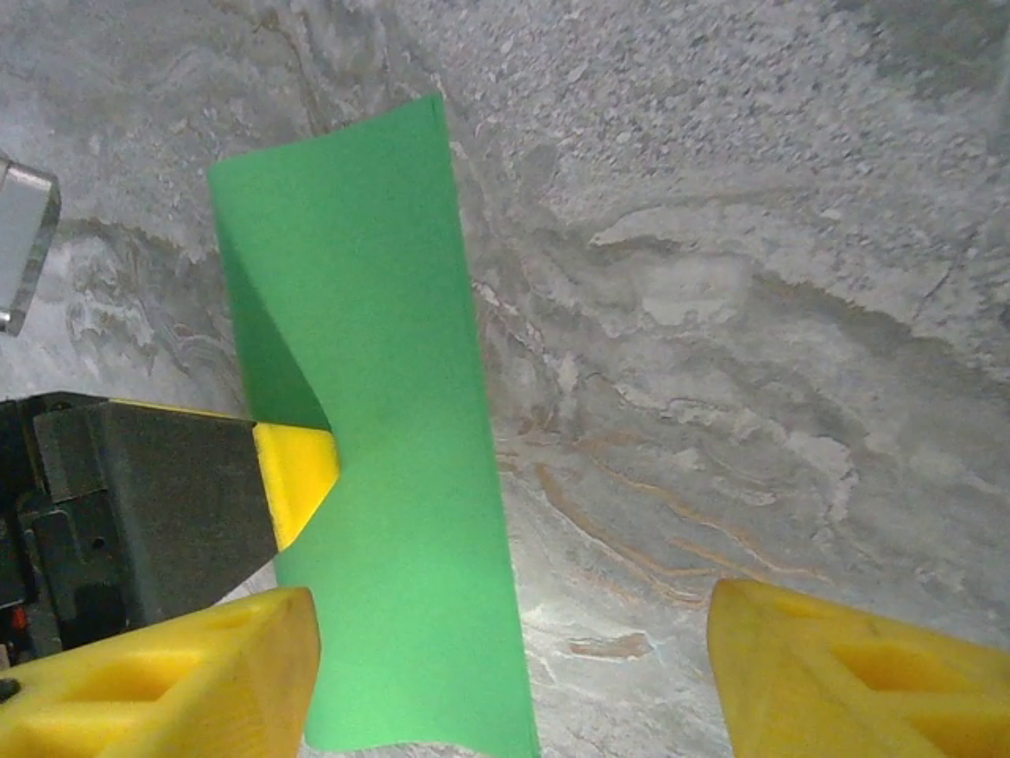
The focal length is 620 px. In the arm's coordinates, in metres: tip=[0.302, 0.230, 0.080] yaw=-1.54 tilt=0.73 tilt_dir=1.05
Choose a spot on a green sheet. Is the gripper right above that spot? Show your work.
Green sheet: pixel (341, 240)
Going straight down, the gripper lands at: (678, 510)
Gap right in the picture ≈ -0.112 m
Gap up in the picture ≈ 0.073 m
Picture right, in the arm's axes = (cos(yaw), sin(yaw)) = (cos(-1.54), sin(-1.54)) = (0.031, -1.000)
Picture up, in the arm's axes = (-sin(yaw), cos(yaw)) = (1.000, 0.031)
Move = gap right × picture right + gap up × picture up = -0.112 × (0.031, -1.000) + 0.073 × (1.000, 0.031) = (0.070, 0.114) m
Target = tip + move = (0.302, 0.230) + (0.070, 0.114) = (0.372, 0.344) m
Distance to move = √(0.070² + 0.114²) = 0.134 m
Lined up (within 0.02 m)? 0.134 ≥ 0.02, so no
